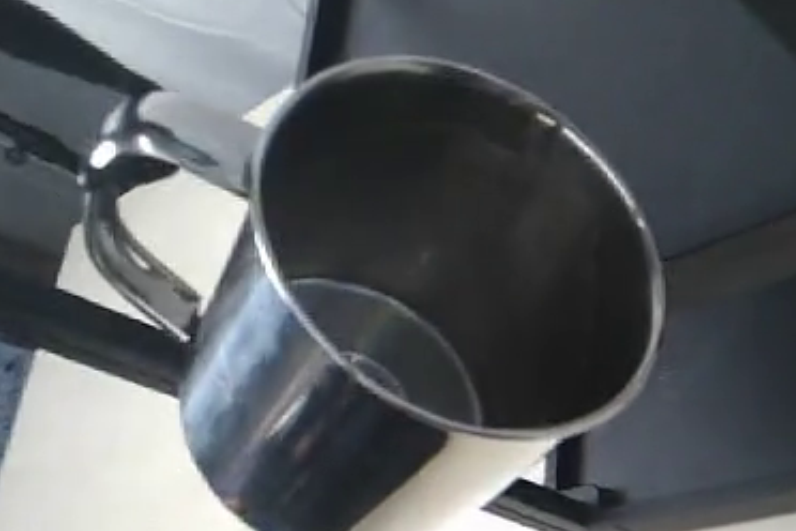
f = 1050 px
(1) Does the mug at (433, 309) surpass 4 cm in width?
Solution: Yes.
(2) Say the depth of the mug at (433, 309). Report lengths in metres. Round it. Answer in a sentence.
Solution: The depth of the mug at (433, 309) is 0.25 m.
